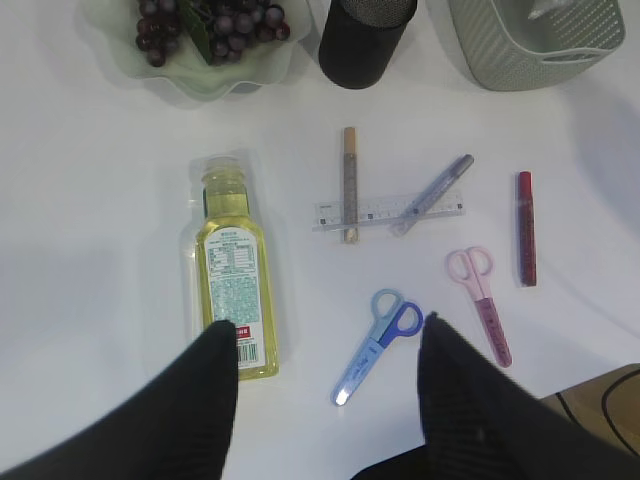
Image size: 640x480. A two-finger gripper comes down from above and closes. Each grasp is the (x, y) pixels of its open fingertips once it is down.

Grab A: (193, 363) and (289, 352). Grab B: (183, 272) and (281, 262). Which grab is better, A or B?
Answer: B

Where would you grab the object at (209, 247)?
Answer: [[186, 268], [277, 258]]

